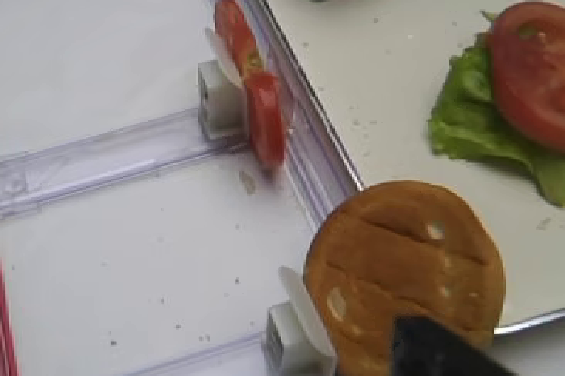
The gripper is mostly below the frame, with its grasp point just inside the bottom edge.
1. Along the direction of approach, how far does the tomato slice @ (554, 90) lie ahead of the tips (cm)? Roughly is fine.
~25 cm
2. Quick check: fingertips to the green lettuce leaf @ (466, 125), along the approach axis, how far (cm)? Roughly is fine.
~26 cm
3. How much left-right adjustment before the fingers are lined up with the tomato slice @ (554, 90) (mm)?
182 mm right
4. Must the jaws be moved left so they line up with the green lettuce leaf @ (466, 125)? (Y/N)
N
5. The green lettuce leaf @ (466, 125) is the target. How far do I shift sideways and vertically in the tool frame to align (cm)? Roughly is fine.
15 cm right, 4 cm down
